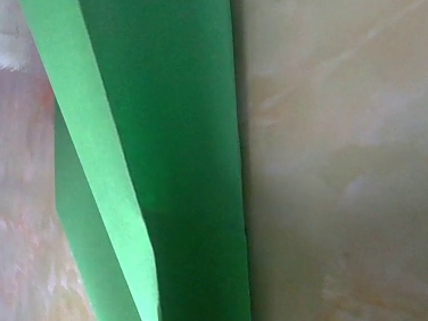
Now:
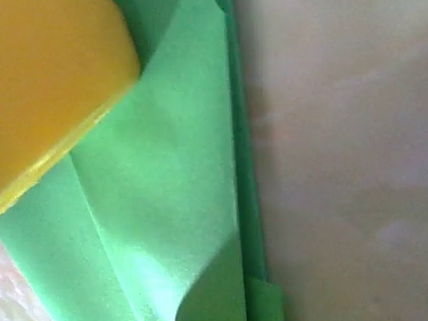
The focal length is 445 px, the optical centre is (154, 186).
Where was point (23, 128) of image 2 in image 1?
moved
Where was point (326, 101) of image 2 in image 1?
[312, 80]
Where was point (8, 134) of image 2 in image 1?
moved
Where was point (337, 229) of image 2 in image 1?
[317, 189]
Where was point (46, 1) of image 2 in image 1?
moved
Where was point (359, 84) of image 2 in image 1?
[335, 63]
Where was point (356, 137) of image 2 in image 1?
[332, 106]
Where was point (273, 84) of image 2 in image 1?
[278, 72]
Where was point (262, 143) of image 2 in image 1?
[267, 121]
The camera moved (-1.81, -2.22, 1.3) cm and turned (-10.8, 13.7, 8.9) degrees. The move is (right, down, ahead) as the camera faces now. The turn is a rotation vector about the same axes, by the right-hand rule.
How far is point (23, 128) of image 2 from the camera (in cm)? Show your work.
In image 1: it moved, so can't triangulate
Estimated depth ~ 5.5 cm
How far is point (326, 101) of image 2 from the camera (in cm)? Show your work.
In image 1: (312, 80)
Lens distortion: small
Corrected for the turn = (312, 80) rotated by (10.8, -13.7, -8.9) degrees = (182, -22)
Disparity in x = 182 - 326 = -144 px
Pixels from centre = 182 - 154 = 28 px
Depth = (focal length * move right - pixels from centre * move ahead) / disparity = (445 * (-1.81) - 28 * 1.3) / (-144) = (-805.45 - 36.4) / (-144) = -841.85 / (-144) = 5.8 cm
